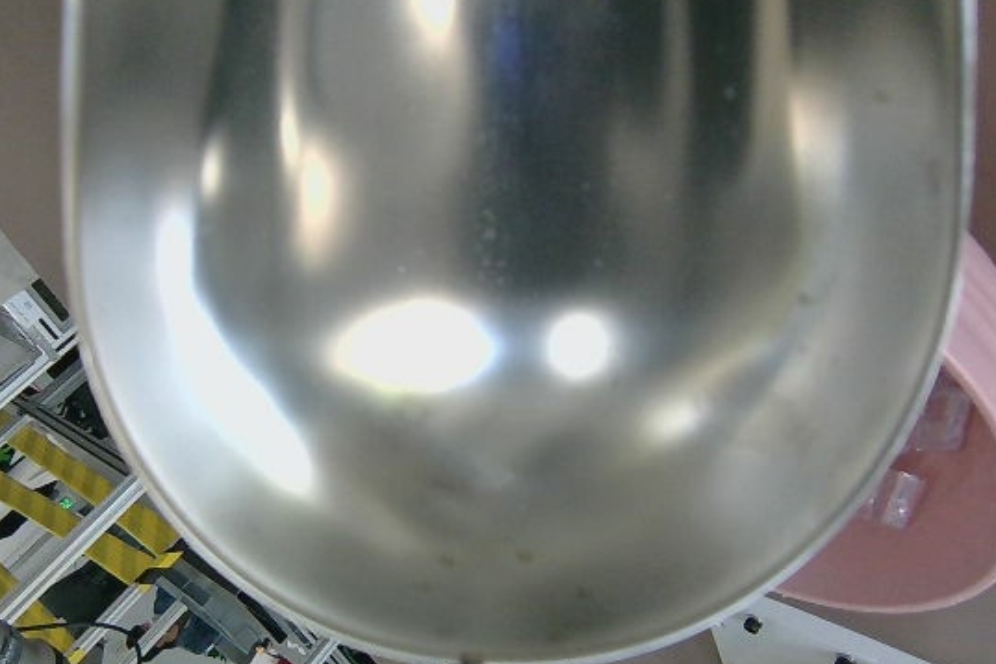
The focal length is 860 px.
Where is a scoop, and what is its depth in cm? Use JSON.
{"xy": [512, 279], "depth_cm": 13.5}
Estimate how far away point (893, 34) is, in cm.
12.5
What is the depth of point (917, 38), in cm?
12.5
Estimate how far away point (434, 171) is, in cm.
13.4
